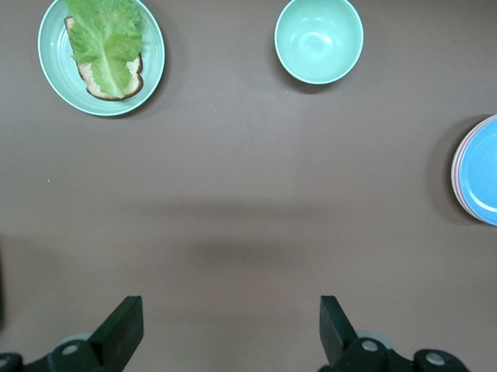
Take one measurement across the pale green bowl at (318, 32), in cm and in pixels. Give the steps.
Physical size: about 13.7 cm
Edge pixels: (275, 42), (363, 42)
Size in pixels = 363 - 275 = 88 px
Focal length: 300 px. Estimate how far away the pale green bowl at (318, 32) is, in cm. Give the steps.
Depth = focal length * physical size / size in pixels = 300 * 13.7 / 88 = 46.7 cm
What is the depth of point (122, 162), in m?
0.528
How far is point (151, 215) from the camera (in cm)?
54.2
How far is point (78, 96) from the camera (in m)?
0.500
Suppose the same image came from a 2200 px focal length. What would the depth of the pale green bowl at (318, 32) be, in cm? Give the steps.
Depth = focal length * physical size / size in pixels = 2200 * 13.7 / 88 = 342.5 cm
